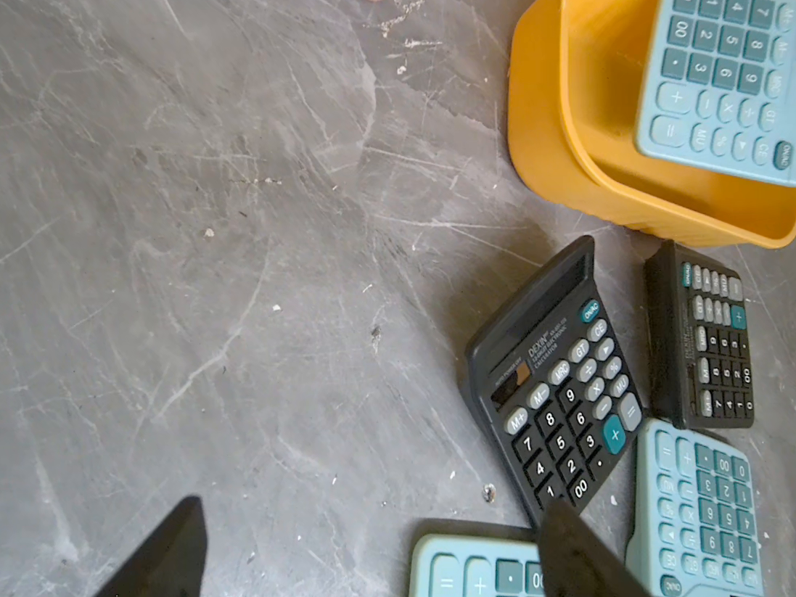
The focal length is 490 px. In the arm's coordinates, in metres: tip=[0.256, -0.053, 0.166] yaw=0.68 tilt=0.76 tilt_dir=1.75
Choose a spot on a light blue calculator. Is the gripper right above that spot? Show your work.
Light blue calculator: at (692, 548)
Going straight down, the gripper lands at: (228, 419)
Gap right in the picture ~ 0.306 m
Gap up in the picture ~ -0.093 m
Picture right, in the arm's axes = (cos(yaw), sin(yaw)) = (cos(0.68), sin(0.68)) = (0.778, 0.629)
Picture up, in the arm's axes = (-sin(yaw), cos(yaw)) = (-0.629, 0.778)
Move = gap right * picture right + gap up * picture up = 0.306 * (0.778, 0.629) + (-0.093) * (-0.629, 0.778) = (0.297, 0.120) m
New position = tip + move = (0.256, -0.053) + (0.297, 0.120) = (0.553, 0.067) m
Length of the move = sqrt(0.297**2 + 0.120**2) = 0.320 m
Lined up (within 0.02 m)? 0.320 >= 0.02, so no
